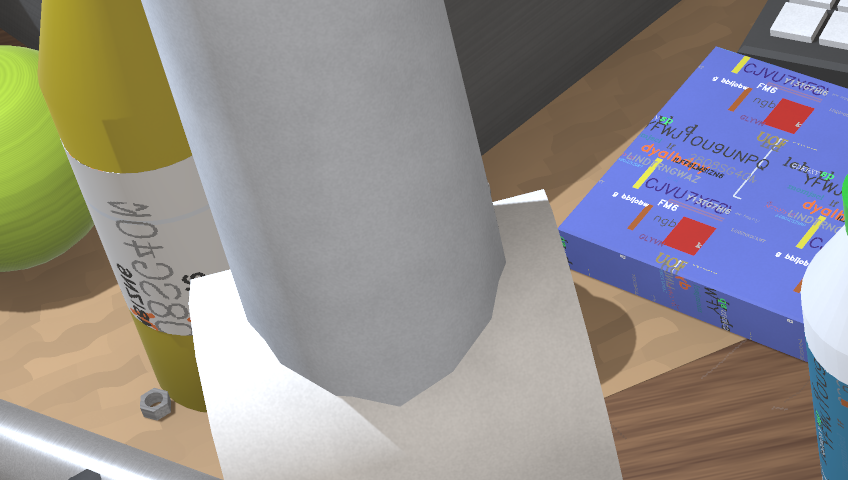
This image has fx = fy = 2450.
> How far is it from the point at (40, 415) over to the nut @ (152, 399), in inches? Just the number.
1.7
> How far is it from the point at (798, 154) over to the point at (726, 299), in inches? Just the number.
2.7
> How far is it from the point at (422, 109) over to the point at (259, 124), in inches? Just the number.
1.5
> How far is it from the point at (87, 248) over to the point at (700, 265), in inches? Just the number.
9.3
